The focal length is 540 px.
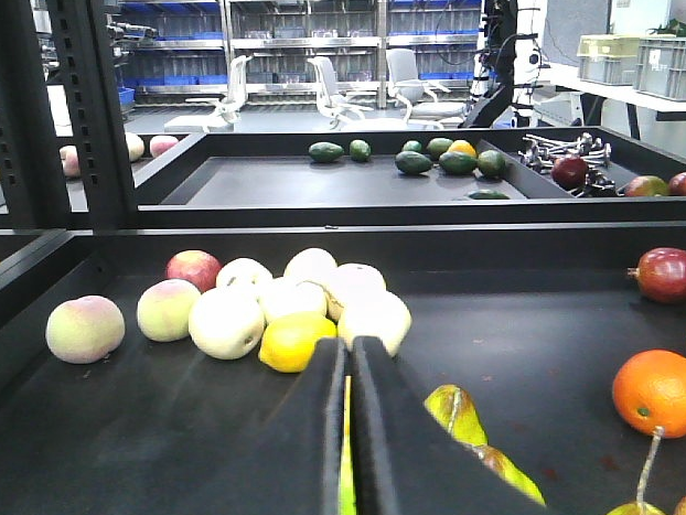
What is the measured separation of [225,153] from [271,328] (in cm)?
109.8

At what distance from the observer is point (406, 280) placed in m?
0.834

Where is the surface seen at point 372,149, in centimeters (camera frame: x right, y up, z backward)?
(8.5, 31.8, -159.2)

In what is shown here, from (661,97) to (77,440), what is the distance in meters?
2.340

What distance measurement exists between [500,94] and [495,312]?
186.9 cm

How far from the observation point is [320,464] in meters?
0.071

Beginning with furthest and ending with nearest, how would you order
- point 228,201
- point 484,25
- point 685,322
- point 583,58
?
point 583,58
point 484,25
point 228,201
point 685,322

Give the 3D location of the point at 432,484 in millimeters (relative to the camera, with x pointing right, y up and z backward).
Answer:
(11, -27, -66)

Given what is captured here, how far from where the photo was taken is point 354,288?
67.9 cm

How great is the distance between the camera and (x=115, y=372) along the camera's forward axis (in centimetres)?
63.1

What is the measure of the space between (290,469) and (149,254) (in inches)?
33.10

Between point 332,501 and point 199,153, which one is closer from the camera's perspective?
point 332,501

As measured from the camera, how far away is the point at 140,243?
84.9 centimetres

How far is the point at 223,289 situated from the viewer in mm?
645

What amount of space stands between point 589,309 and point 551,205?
0.807 ft

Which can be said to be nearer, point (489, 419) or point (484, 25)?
point (489, 419)

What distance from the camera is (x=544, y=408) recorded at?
553 mm

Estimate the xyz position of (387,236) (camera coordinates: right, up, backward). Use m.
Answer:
(0.068, 0.032, -0.838)

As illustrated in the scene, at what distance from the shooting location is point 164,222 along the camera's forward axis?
94.3 centimetres

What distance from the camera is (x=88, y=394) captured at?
1.953 ft

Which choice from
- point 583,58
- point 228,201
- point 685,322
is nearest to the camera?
point 685,322

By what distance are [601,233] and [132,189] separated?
75.7cm

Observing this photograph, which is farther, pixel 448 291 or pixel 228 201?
pixel 228 201
